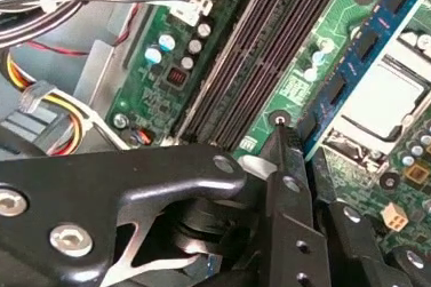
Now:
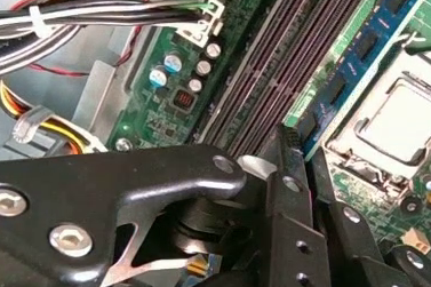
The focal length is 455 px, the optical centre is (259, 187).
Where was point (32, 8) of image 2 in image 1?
out of view
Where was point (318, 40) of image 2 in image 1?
[300, 22]
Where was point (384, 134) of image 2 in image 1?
[361, 110]
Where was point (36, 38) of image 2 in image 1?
[42, 12]
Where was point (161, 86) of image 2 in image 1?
[156, 63]
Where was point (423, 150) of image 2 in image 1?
[399, 127]
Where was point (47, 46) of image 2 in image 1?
[52, 20]
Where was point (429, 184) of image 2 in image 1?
[405, 160]
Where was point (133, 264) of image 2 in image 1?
on the gripper
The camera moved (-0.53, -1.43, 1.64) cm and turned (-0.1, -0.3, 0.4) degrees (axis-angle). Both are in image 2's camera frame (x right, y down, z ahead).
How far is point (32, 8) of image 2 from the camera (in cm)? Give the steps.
Same point in image 1: out of view, so can't triangulate
Depth ≈ 14.0 cm
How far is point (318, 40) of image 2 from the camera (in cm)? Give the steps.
Same point in image 1: (300, 22)
Lens distortion: small
Corrected for the turn = (300, 22) rotated by (0.1, 0.3, -0.4) degrees = (301, 21)
Parallax in y = 21 - 40 = -19 px
Pixels from centre = 21 - 187 = -166 px
Depth = (focal length * move down - pixels from centre * move ahead) / parallax = (455 * (-1.43) - (-166) * 1.64) / (-19) = (-650.65 - (-272.24)) / (-19) = -378.41 / (-19) = 19.9 cm
